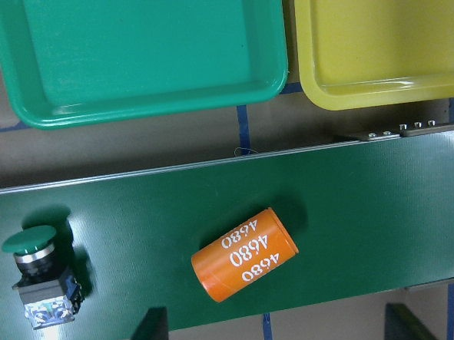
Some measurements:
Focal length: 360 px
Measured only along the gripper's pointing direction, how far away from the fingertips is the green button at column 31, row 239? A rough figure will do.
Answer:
5 in in the pointing direction.
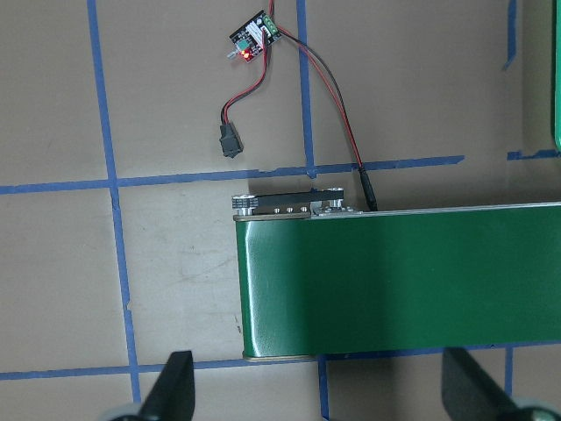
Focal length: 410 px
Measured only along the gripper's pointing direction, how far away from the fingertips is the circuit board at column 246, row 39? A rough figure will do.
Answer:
13 in in the pointing direction.
